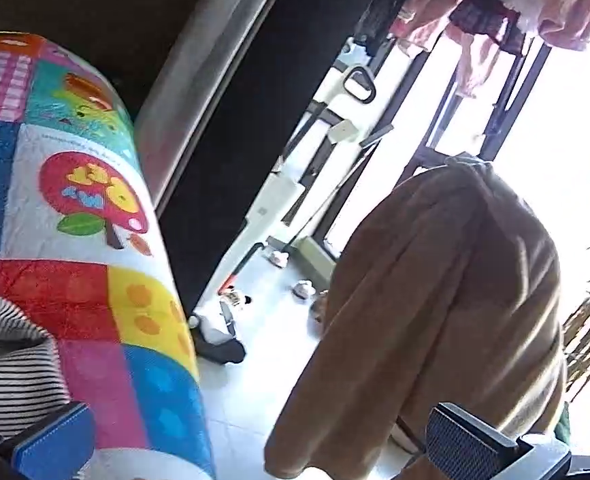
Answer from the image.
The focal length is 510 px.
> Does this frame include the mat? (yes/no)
yes
